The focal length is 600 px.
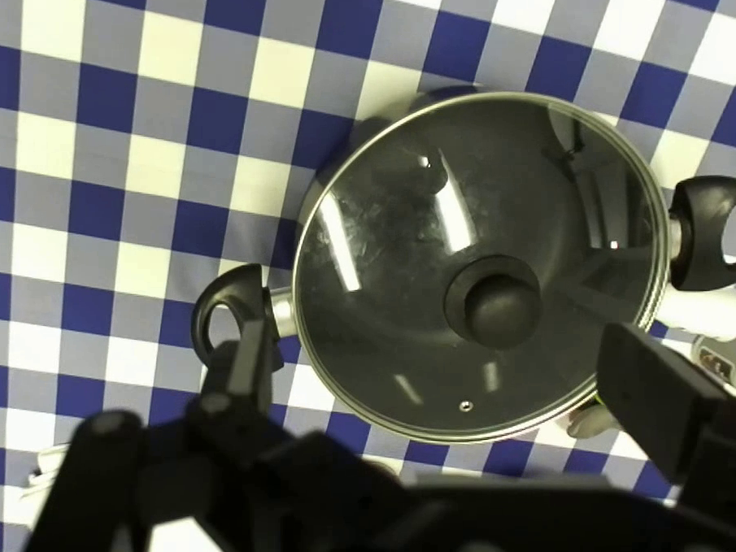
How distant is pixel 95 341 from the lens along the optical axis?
49.7 centimetres

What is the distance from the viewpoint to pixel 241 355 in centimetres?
13.3

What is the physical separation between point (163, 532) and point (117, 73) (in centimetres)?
41.4

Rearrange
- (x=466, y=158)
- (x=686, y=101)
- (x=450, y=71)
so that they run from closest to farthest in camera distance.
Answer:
1. (x=466, y=158)
2. (x=450, y=71)
3. (x=686, y=101)

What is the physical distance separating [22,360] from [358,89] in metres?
0.365

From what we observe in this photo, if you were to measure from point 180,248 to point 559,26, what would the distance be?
335 mm

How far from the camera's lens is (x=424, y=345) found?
1.425 feet

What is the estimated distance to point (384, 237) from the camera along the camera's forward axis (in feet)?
1.291

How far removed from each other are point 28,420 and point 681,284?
21.47 inches

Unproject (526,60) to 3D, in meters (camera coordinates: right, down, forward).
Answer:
(0.118, -0.162, 0.459)

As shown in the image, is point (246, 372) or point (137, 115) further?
point (137, 115)

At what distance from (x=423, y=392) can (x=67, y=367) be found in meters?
0.308

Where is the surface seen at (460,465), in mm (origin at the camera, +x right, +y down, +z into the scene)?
(91, 189, 604)

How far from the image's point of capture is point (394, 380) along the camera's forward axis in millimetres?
435

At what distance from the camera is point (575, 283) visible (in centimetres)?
43.7

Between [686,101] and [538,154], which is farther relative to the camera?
[686,101]

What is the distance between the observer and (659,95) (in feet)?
1.590

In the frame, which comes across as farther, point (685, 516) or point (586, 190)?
point (586, 190)

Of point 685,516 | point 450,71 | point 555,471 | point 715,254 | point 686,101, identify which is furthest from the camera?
point 555,471

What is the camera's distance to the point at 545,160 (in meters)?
0.397

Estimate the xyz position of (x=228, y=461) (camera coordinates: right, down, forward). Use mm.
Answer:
(-24, 32, 100)

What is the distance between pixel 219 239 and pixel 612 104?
32.7 centimetres

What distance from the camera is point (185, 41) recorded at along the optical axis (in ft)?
1.372
